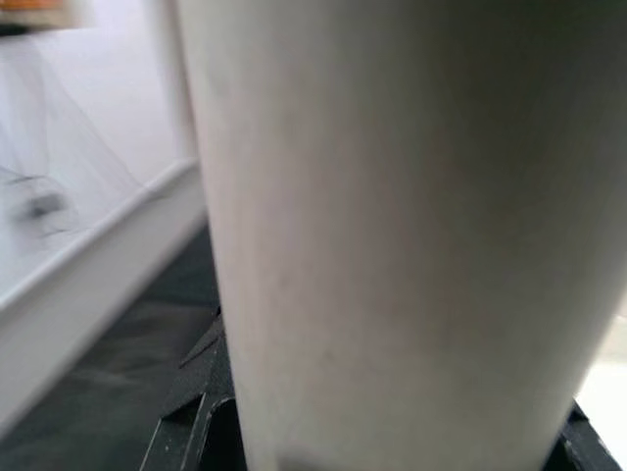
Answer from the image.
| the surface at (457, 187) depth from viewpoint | 43mm. |
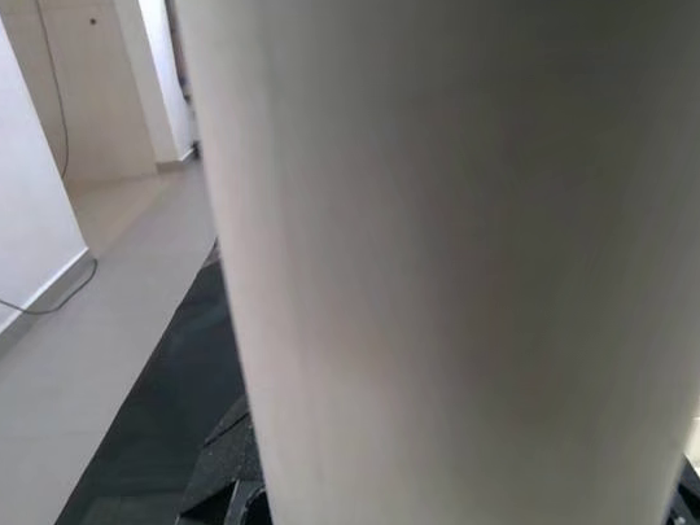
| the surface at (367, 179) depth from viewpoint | 44mm. |
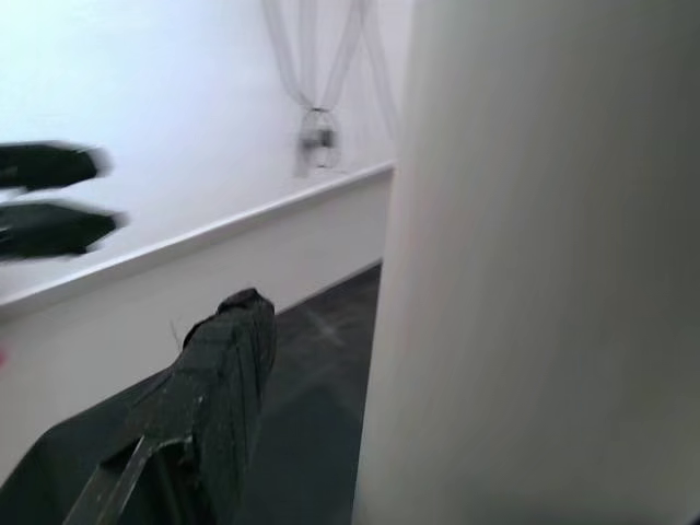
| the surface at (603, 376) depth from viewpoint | 41mm. |
